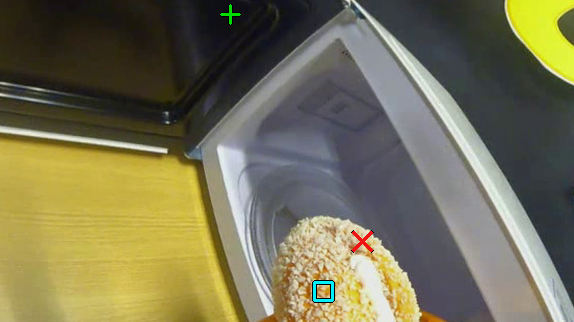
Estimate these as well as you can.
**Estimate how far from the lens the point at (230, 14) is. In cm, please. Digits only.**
20.9

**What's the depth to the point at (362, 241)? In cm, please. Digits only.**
12.1

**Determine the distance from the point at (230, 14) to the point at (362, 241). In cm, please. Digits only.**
18.8

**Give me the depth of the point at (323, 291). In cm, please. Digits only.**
10.9

